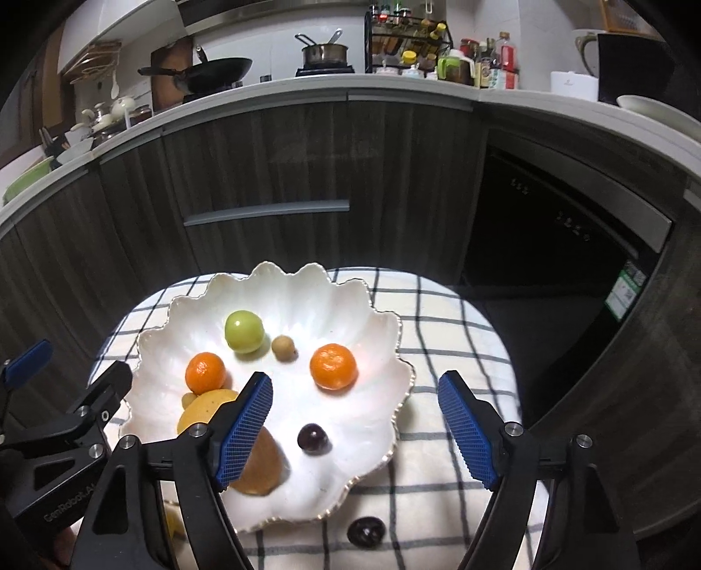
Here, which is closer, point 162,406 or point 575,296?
point 162,406

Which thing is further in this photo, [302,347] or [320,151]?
[320,151]

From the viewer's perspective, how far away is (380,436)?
182mm

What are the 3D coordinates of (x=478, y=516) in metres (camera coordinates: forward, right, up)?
(0.161, 0.108, -0.186)

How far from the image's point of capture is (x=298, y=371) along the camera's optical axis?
28.0 centimetres

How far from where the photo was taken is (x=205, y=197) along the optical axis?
0.744m

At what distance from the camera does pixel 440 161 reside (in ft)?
2.280

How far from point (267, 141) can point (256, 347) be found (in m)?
0.642

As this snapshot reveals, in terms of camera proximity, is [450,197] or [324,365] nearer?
[324,365]

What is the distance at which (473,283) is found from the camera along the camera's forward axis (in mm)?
842

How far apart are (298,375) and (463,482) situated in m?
0.199

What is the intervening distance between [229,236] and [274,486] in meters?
0.850

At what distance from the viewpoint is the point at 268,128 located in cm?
62.0

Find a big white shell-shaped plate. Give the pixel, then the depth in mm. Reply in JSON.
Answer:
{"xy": [280, 298], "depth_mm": 324}

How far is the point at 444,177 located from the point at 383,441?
2.543ft

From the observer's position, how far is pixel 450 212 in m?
0.805

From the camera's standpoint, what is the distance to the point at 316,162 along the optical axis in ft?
2.304

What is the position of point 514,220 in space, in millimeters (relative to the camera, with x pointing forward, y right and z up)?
(559, 392, 201)
